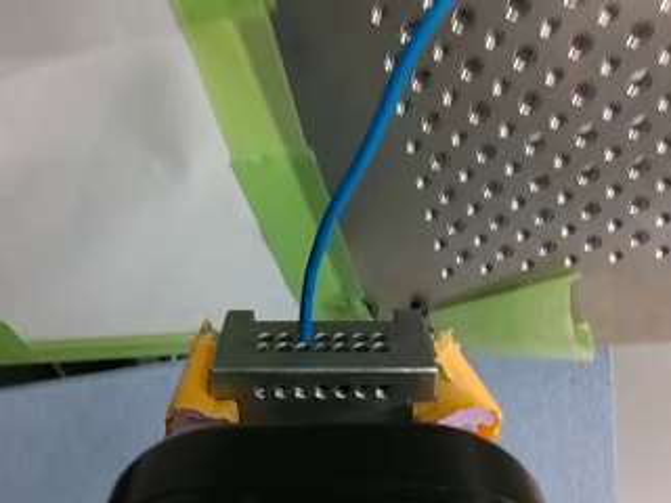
Report the depth value at point (x=466, y=386).
1) 12.8 centimetres
2) 25.1 centimetres
Answer: 1)
Report the depth value at point (x=607, y=292).
1) 33.2 centimetres
2) 64.9 centimetres
Answer: 1)
Report the depth value at point (x=575, y=267).
1) 32.4 centimetres
2) 104.5 centimetres
3) 58.2 centimetres
4) 18.0 centimetres
Answer: 1)
Report the depth value at point (x=244, y=288).
1) 17.7 centimetres
2) 38.3 centimetres
Answer: 2)
Report the depth value at point (x=160, y=332).
1) 296.8 centimetres
2) 43.6 centimetres
3) 82.6 centimetres
4) 156.6 centimetres
Answer: 2)
